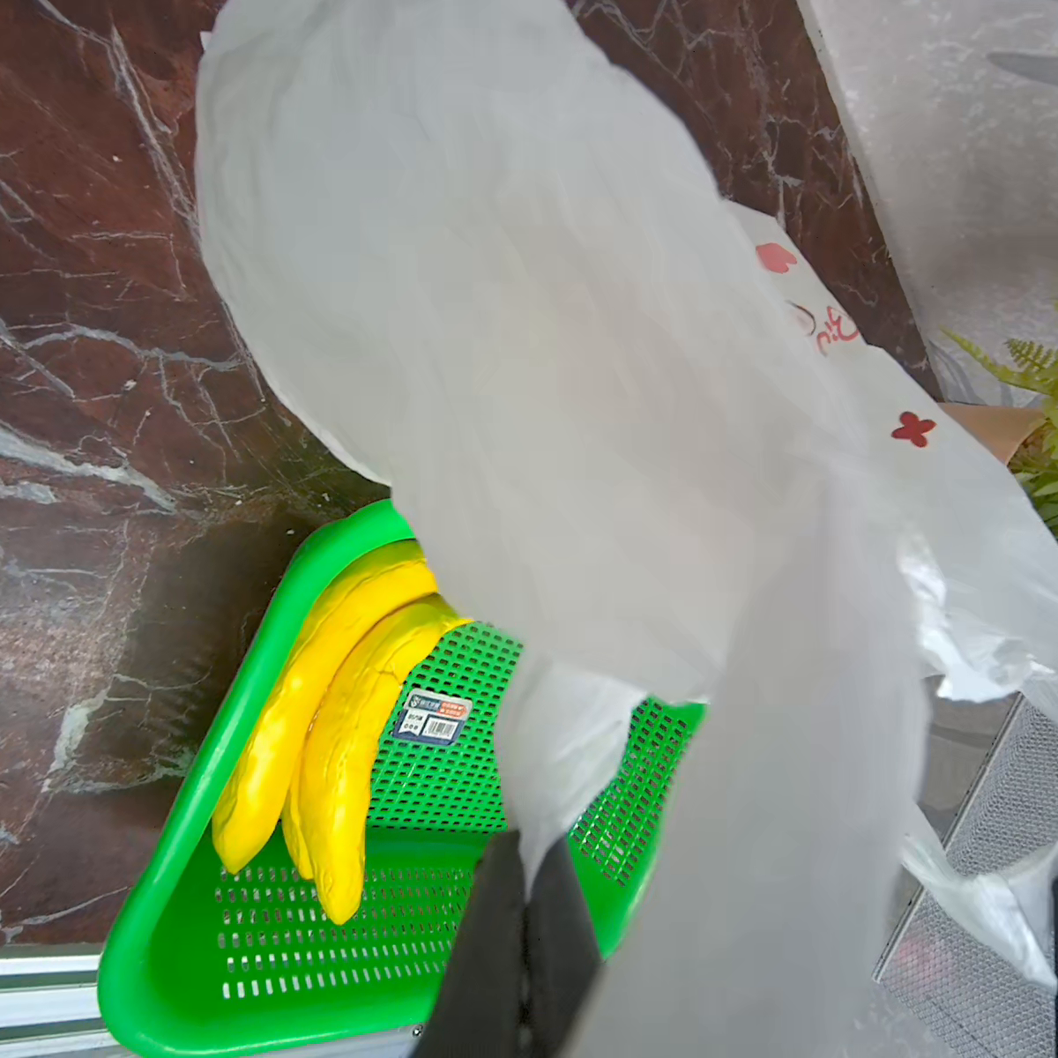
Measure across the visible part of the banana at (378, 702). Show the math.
Physical span ≈ 14.7 cm
Edges: (313, 874), (416, 602)
Span in pixels = √((416 - 313)² + (874 - 602)²) = 291 px
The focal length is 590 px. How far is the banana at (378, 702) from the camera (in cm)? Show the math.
Distance from the camera = focal length × physical span / span in pixels = 590 × 14.7 / 291 = 29.8 cm
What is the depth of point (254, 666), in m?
0.23
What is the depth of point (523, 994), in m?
0.07
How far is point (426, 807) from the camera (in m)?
0.43
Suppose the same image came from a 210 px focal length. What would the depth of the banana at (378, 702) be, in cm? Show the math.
Distance from the camera = focal length × physical span / span in pixels = 210 × 14.7 / 291 = 10.6 cm
